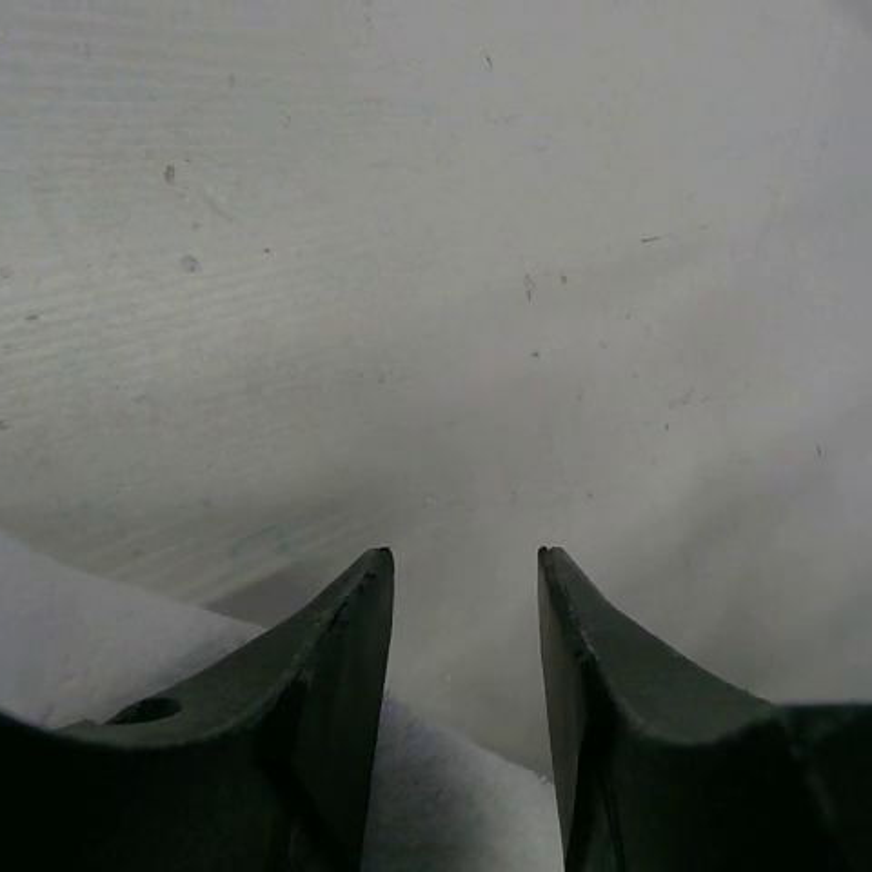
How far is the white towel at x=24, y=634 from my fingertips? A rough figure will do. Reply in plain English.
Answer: Close to 8 centimeters.
